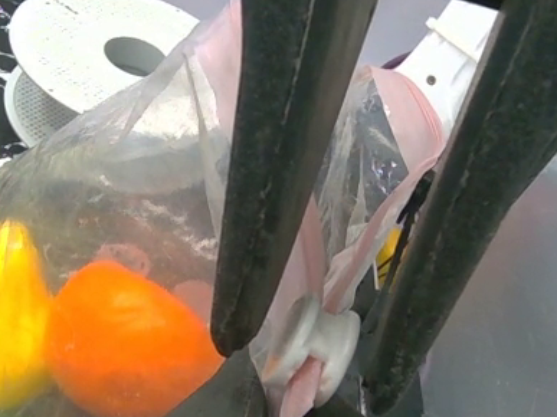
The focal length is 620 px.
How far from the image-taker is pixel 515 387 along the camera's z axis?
53.4 centimetres

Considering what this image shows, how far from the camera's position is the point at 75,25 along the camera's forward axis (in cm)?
53.4

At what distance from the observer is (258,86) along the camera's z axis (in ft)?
0.248

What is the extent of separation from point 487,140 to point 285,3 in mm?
27

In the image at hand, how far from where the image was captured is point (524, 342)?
0.579 metres

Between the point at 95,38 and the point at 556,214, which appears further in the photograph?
the point at 556,214

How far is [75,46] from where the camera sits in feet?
1.686

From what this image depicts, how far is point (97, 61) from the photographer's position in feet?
1.677

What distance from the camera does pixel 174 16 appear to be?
1.960 feet

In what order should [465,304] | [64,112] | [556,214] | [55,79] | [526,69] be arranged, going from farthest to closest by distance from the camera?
[556,214]
[465,304]
[64,112]
[55,79]
[526,69]

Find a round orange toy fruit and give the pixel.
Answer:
(121, 340)

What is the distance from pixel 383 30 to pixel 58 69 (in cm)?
41.3

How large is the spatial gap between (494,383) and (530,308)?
125 mm

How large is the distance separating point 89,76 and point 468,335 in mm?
391

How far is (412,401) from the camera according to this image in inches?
18.75

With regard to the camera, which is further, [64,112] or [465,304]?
[465,304]

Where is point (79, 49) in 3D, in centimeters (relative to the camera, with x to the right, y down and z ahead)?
(-15.9, -12.7, 51.3)

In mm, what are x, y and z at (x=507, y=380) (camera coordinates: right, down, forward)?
(203, 152, 537)
